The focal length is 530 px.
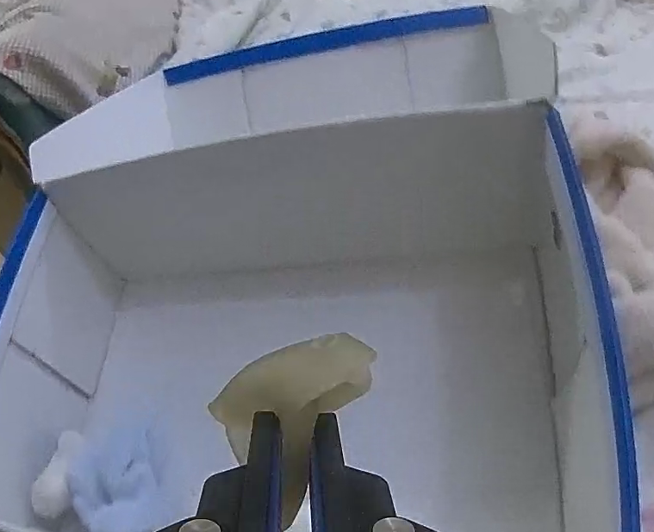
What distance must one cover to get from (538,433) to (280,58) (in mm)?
410

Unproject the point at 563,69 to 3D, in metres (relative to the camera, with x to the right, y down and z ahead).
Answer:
(0.321, -0.267, 0.631)

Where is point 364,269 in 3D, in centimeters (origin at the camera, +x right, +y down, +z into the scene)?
(2.7, 0.2, 37.1)

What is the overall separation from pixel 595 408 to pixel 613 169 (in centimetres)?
27.1

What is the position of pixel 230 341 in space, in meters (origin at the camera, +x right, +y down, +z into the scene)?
(-0.068, 0.052, 0.365)

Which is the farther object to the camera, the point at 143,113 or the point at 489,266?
the point at 143,113

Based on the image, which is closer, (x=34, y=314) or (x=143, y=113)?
(x=34, y=314)

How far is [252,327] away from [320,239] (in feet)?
0.257

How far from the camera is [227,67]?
0.512 metres

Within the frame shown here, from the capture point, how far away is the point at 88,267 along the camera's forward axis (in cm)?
38.1

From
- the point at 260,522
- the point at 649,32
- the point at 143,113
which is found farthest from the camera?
the point at 649,32

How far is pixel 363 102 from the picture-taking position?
0.489 metres

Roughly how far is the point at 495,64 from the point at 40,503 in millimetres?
507

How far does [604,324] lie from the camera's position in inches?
7.28

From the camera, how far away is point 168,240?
1.234 feet

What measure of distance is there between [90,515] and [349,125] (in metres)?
0.270

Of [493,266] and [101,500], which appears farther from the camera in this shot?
[493,266]

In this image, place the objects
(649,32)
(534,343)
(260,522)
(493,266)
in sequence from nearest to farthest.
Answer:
(260,522) → (534,343) → (493,266) → (649,32)

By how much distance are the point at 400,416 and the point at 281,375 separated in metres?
0.201

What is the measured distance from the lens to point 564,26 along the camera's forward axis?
732 millimetres

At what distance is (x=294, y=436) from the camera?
0.118 m

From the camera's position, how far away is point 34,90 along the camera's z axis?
0.567 meters

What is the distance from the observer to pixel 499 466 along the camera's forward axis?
0.271 meters
